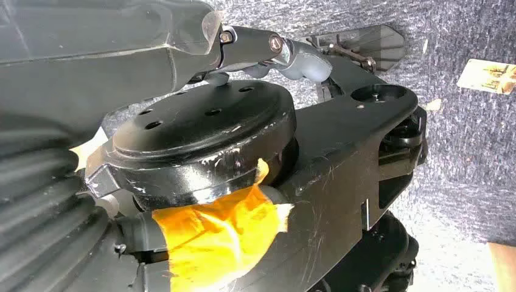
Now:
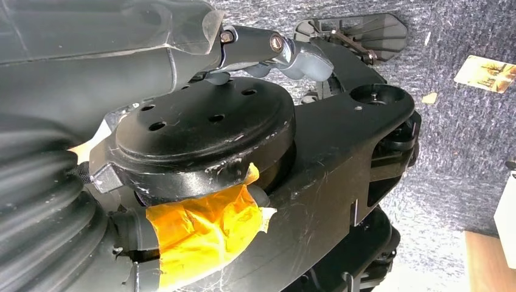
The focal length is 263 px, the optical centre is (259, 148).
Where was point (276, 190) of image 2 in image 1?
[280, 186]
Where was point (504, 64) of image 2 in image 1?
[506, 65]
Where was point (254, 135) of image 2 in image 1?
[251, 125]
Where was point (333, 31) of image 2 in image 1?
[330, 46]
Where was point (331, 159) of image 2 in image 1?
[336, 153]
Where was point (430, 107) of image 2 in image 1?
[436, 114]
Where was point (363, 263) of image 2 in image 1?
[381, 274]
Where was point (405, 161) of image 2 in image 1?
[414, 157]
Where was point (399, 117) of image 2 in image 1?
[403, 111]
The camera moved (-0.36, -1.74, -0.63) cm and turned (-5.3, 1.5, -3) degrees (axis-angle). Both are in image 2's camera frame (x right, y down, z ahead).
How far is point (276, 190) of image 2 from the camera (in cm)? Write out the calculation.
Same point in image 1: (280, 186)
Lens distortion: small
Corrected for the turn = (280, 186) rotated by (5.3, -1.5, 3) degrees = (272, 162)
Disparity in y = 162 − 190 = -28 px
Pixels from centre = 162 − 148 = 14 px
Depth = (focal length × move down − pixels from centre × move ahead) / disparity = (263 × (-1.74) − 14 × (-0.63)) / (-28) = (-457.62 − (-8.82)) / (-28) = -448.8 / (-28) = 16.0 cm
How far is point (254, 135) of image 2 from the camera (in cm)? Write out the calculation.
Same point in image 1: (251, 125)
Lens distortion: small
Corrected for the turn = (251, 125) rotated by (5.3, -1.5, 3) degrees = (246, 100)
Disparity in y = 100 − 135 = -35 px
Pixels from centre = 100 − 148 = -48 px
Depth = (focal length × move down − pixels from centre × move ahead) / disparity = (263 × (-1.74) − (-48) × (-0.63)) / (-35) = (-457.62 − 30.24) / (-35) = -487.86 / (-35) = 13.9 cm
